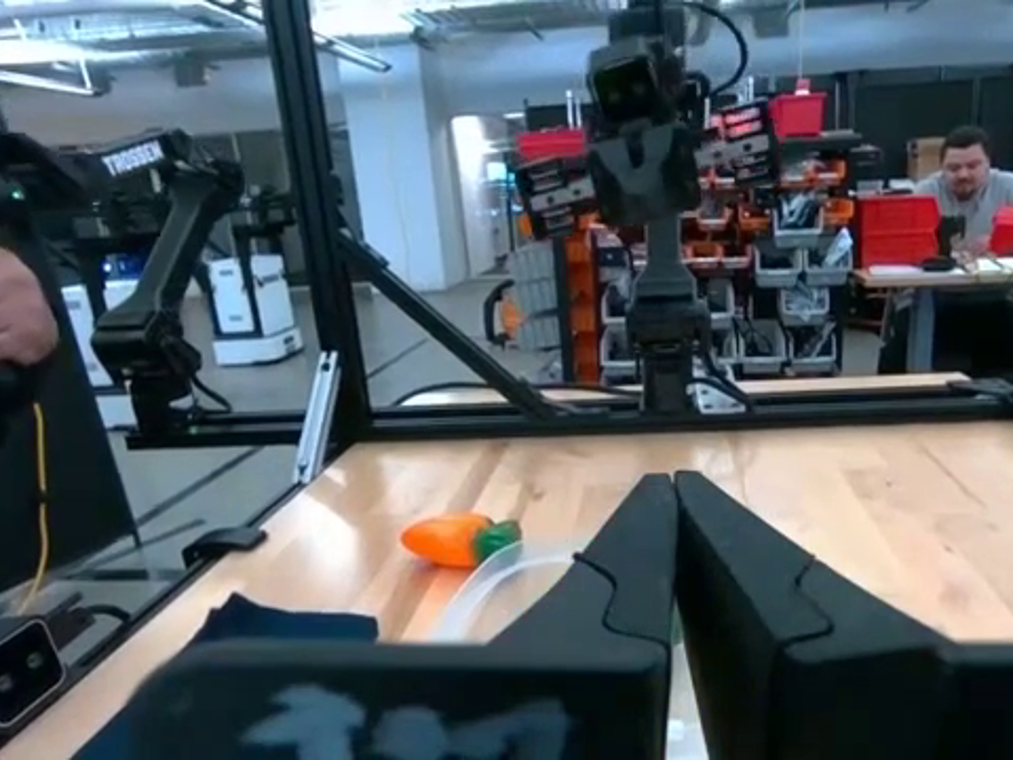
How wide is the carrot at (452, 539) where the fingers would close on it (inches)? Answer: About 1.5 inches.
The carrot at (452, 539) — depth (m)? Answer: It's roughly 0.510 meters from the lens.
